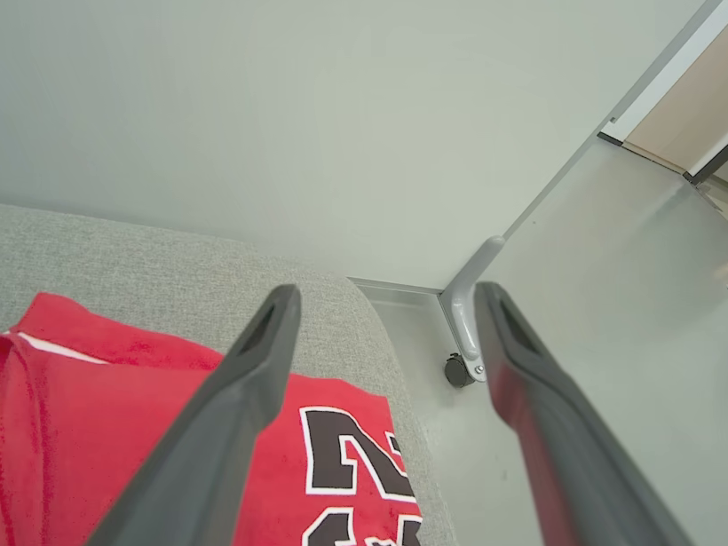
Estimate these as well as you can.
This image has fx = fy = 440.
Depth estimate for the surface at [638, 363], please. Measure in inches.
53.7
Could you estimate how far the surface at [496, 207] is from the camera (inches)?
29.7
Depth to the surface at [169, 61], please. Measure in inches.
18.1
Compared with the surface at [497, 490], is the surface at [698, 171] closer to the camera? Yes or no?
no
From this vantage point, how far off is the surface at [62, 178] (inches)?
21.0
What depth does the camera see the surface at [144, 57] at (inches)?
17.8
